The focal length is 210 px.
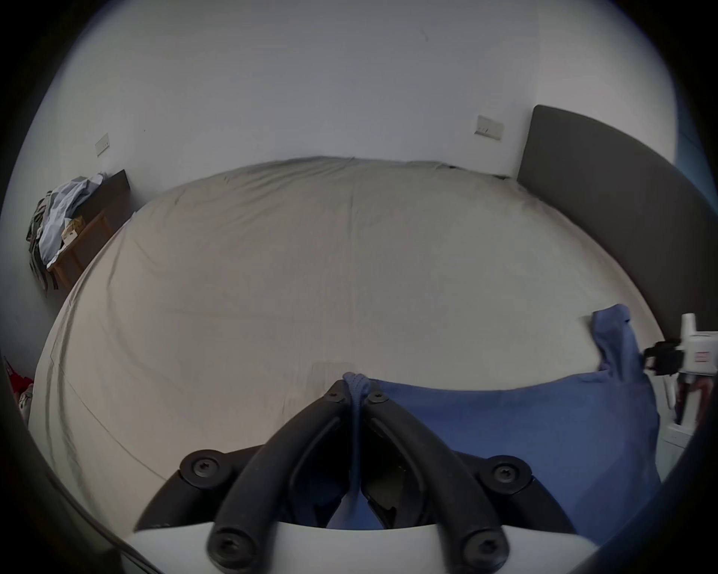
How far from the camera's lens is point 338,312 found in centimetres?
25.4

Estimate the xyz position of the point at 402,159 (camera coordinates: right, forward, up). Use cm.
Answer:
(20.0, 85.2, 59.7)

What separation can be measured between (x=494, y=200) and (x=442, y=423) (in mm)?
717

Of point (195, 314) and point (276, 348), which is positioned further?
point (195, 314)

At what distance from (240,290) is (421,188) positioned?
562 mm

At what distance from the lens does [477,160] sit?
0.850 meters

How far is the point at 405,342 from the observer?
0.228 metres

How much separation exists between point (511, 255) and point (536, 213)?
1.492 feet

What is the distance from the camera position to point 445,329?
0.240 metres

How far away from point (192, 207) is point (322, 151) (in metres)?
0.584

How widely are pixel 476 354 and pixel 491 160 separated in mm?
1124

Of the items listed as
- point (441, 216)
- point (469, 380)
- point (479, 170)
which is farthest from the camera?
point (479, 170)

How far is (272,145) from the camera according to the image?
0.747m

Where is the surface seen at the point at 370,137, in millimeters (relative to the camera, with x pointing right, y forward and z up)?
(49, 774, 657)

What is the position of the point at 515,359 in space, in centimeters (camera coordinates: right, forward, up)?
(19.3, 20.7, -8.8)

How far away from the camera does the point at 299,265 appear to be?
31.3cm

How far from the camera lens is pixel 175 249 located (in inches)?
13.68

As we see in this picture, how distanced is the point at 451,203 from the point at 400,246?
28.5 cm

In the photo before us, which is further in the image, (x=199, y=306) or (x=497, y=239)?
(x=497, y=239)

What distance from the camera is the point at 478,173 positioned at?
0.860 m

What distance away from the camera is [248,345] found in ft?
0.707

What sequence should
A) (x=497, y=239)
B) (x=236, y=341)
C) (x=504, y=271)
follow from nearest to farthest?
(x=236, y=341) < (x=504, y=271) < (x=497, y=239)
